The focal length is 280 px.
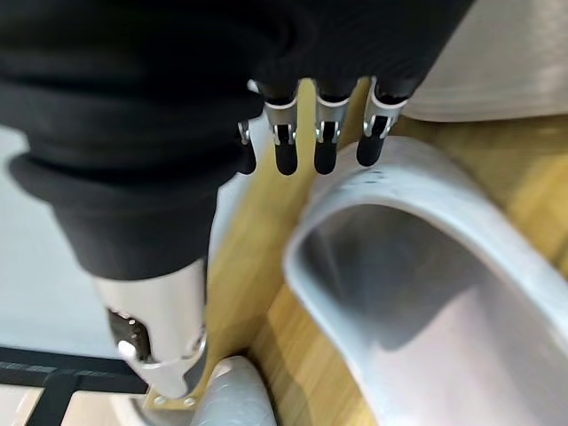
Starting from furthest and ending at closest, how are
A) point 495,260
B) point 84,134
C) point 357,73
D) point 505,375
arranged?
point 505,375 > point 495,260 > point 357,73 > point 84,134

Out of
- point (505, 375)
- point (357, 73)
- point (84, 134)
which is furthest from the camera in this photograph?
point (505, 375)

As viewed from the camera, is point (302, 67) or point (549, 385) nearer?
point (302, 67)

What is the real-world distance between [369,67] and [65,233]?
7.9 centimetres

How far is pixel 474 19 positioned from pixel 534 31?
29 millimetres

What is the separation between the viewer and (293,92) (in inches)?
4.68

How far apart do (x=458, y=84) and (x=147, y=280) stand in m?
0.194

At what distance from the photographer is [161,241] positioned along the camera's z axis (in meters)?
0.065

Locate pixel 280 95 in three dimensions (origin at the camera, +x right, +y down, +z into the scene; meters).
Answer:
(0.004, -0.053, 0.112)

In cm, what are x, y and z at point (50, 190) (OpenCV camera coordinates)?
(-4.1, -0.7, 5.2)

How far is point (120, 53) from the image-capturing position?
3.9 cm

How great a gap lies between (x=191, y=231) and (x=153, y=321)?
0.034 metres

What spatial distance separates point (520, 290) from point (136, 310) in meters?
0.150

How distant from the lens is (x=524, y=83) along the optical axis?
0.144 m

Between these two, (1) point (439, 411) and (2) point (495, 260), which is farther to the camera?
(1) point (439, 411)

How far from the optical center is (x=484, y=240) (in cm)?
12.9

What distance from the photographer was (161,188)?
54mm

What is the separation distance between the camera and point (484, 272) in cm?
16.3

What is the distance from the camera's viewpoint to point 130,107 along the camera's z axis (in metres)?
0.043

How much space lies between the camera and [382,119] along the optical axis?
121mm

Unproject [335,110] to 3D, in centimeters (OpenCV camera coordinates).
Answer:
(2.9, -5.2, 12.4)

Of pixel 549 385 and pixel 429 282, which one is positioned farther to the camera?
pixel 429 282

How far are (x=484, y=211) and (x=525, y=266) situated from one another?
0.032m
